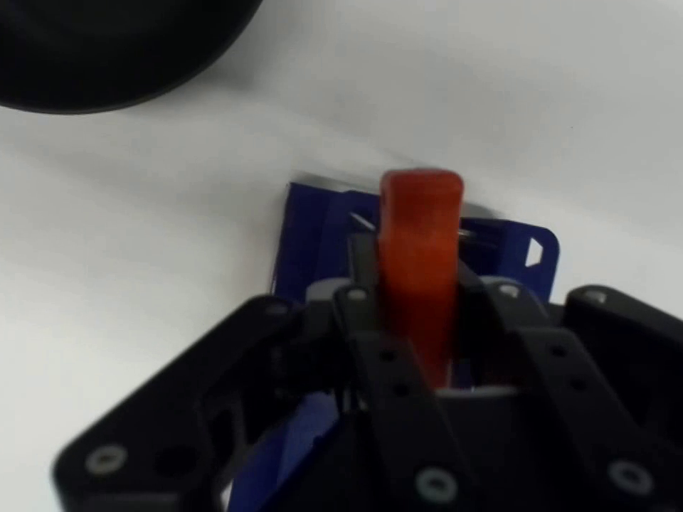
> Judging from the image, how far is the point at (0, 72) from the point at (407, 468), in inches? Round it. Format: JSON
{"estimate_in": 12}
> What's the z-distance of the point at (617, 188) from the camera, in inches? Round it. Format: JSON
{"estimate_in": 13}
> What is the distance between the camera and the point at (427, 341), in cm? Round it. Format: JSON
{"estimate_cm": 14}
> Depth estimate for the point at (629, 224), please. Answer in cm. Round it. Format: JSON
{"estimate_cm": 34}
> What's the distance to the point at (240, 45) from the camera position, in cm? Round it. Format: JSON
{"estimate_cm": 31}
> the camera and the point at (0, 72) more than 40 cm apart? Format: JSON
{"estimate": false}
